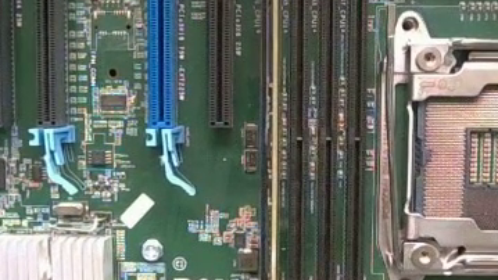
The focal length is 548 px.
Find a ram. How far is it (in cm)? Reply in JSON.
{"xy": [273, 100], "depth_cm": 16.9}
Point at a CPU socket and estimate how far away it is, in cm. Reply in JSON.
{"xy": [488, 161], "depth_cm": 19.5}
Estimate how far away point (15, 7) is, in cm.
20.3
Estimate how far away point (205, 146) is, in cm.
20.3
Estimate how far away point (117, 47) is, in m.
0.20
